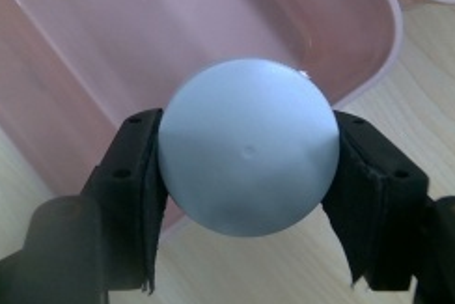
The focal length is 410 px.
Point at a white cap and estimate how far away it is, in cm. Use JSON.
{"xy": [248, 127], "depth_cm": 8.2}
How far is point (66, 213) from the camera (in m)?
0.067
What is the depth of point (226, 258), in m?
0.300
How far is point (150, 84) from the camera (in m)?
0.286
